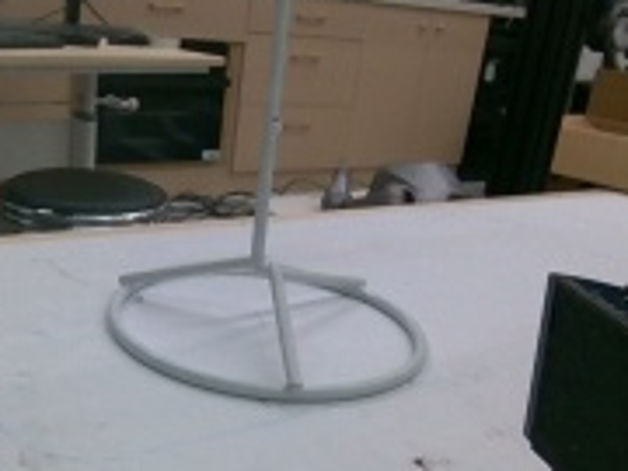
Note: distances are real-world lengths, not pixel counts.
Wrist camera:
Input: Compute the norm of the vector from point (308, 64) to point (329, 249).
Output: 234 cm
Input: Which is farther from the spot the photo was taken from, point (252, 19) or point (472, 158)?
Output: point (472, 158)
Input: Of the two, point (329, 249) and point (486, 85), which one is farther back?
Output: point (486, 85)
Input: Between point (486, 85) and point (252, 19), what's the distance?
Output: 114 cm
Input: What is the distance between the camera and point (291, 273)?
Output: 40 cm
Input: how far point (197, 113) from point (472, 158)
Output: 130 cm
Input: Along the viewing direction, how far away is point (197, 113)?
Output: 250 cm
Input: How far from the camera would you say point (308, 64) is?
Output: 273 cm
